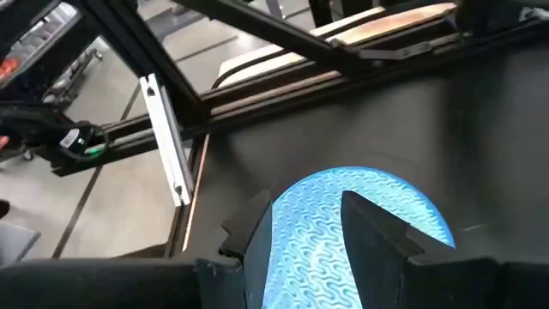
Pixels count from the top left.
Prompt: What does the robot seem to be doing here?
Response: It seems to be reaching for a round, blue patterned item on a dark surface.

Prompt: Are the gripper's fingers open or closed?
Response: The fingers are open, with a gap between them.

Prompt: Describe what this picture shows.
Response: Two black gripper fingers are over a round, light blue item with a wavy pattern on a dark tabletop, with a black metal frame and a pale floor beyond.

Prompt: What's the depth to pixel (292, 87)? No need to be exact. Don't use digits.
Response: Thirty-nine centimetres.

